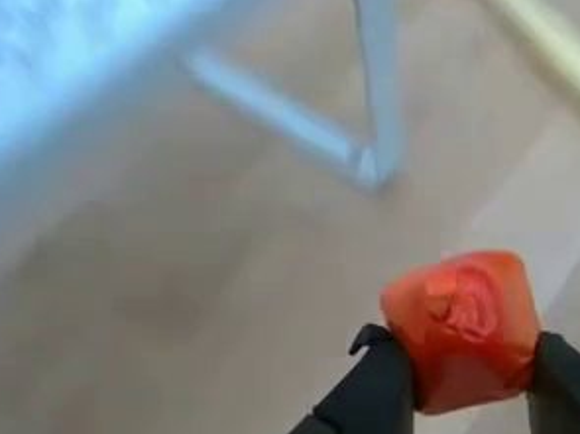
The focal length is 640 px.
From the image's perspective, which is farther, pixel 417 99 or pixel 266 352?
pixel 417 99

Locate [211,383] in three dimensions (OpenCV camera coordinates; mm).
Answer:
(-27, 61, 237)

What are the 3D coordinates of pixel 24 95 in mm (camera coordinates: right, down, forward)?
(-48, -23, 131)

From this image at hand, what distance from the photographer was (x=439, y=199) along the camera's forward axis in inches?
10.33

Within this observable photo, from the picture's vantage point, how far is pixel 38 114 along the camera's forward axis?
0.424 ft

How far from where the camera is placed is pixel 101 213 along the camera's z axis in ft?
0.953

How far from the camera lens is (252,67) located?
0.325 m

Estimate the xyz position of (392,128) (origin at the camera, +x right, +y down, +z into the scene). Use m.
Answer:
(0.040, -0.034, 0.246)

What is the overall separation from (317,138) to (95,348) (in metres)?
0.125

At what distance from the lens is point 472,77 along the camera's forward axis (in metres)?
0.297

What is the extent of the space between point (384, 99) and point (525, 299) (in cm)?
14.3

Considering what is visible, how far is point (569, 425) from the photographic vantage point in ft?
0.254

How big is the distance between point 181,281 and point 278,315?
0.043m

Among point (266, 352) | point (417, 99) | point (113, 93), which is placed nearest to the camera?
point (113, 93)

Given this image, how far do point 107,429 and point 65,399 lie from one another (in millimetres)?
21

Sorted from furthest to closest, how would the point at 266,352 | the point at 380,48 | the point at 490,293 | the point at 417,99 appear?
the point at 417,99 → the point at 266,352 → the point at 380,48 → the point at 490,293

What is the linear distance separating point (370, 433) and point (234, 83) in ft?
0.874

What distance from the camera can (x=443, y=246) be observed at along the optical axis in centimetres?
25.0

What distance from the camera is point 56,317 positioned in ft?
0.871

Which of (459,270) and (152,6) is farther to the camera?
(152,6)

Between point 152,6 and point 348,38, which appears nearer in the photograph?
point 152,6

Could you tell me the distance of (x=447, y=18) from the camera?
12.67 inches
